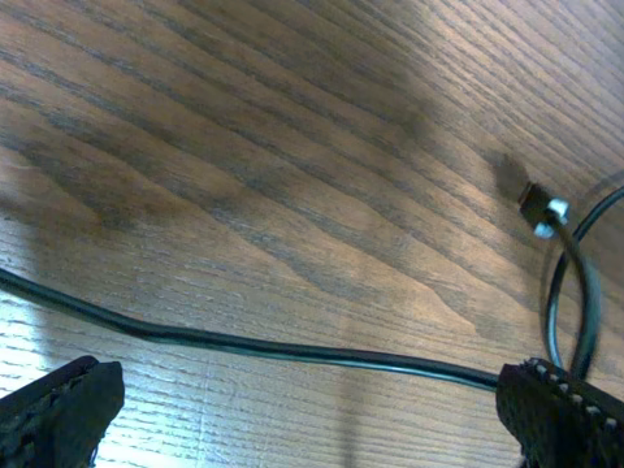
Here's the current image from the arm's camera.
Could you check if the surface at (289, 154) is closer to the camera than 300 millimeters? yes
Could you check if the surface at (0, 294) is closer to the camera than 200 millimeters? yes
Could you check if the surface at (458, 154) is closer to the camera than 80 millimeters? no
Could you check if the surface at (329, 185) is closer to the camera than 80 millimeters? no
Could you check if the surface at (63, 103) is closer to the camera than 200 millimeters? yes
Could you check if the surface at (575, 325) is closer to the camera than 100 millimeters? no
